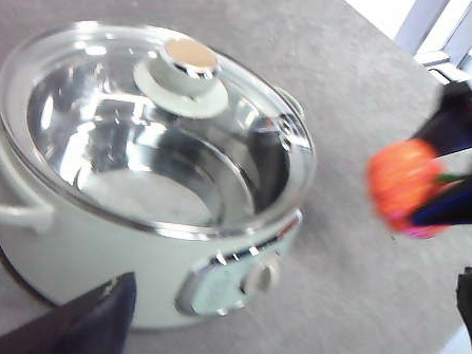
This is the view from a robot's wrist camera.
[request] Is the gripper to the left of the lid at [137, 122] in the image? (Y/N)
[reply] N
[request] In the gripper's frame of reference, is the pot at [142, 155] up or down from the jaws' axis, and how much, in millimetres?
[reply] You'd move 68mm down.
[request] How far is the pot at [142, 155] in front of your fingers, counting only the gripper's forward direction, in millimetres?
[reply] That'd be 354mm.
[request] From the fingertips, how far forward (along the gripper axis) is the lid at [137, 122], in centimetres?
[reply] I'd say 34cm.
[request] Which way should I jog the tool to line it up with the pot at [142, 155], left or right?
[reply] Confirmed: left.
